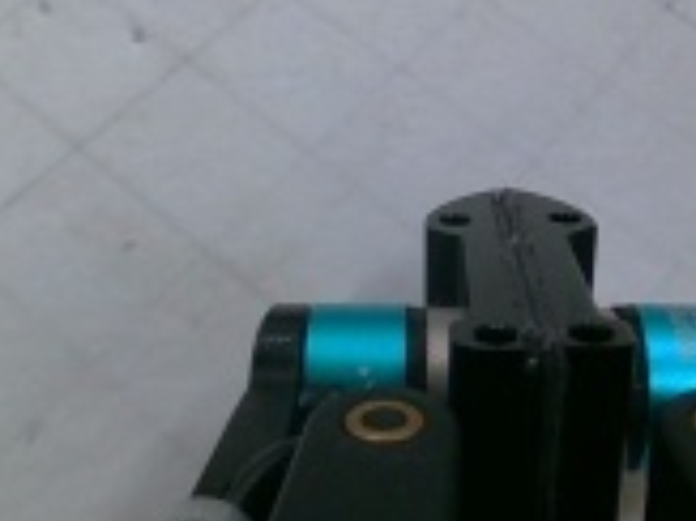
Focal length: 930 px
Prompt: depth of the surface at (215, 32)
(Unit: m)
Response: 0.136

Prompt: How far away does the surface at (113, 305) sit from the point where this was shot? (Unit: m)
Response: 0.116

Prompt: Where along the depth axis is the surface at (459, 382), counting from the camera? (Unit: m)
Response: 0.071

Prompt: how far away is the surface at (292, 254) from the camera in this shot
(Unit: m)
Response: 0.120

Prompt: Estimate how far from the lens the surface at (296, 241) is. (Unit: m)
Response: 0.121

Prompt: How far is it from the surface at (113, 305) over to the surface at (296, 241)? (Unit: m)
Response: 0.024

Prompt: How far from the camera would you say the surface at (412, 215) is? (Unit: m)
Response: 0.124

